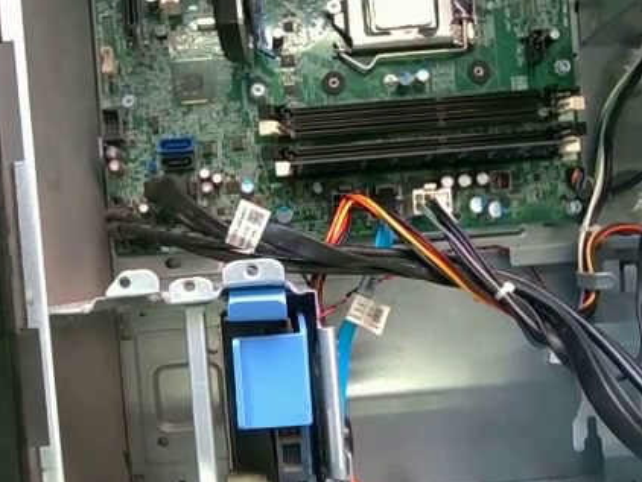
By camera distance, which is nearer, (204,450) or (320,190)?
(204,450)

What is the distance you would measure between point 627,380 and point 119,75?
0.905 feet

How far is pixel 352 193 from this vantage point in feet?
0.93

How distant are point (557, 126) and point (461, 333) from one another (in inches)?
4.59

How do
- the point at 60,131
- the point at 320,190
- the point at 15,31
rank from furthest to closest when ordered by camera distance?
the point at 320,190
the point at 60,131
the point at 15,31

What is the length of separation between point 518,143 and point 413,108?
55 millimetres

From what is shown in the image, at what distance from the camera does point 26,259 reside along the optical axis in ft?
0.51

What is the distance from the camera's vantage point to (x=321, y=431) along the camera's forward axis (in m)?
0.18

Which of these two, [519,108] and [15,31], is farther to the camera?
[519,108]

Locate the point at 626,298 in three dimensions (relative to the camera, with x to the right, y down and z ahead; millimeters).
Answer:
(138, 27, 280)

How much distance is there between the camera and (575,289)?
327mm

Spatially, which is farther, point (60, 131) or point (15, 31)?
point (60, 131)

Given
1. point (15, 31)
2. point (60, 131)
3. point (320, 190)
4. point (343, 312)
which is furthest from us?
point (320, 190)

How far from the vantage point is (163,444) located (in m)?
0.31

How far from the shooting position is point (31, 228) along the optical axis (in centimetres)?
15.5

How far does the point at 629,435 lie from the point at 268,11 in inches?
9.95

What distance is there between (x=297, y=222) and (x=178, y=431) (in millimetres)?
129

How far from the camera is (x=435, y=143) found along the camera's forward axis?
1.013ft

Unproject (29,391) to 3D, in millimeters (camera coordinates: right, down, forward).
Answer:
(-77, 40, 150)

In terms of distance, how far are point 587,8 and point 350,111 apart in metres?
0.14

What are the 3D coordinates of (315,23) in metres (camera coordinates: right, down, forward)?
(-0.003, -0.111, 0.318)

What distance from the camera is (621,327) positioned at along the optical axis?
27.9 centimetres

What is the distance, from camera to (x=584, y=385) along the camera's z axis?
22.7cm
